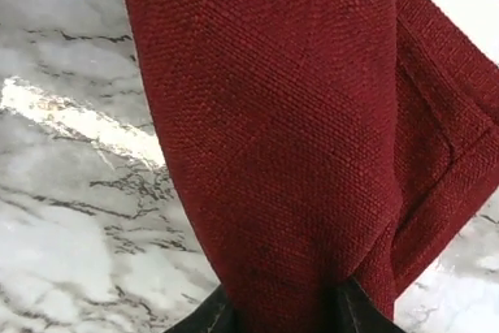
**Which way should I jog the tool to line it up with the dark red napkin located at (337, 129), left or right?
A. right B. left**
A

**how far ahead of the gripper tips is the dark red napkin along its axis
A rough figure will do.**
1 cm.

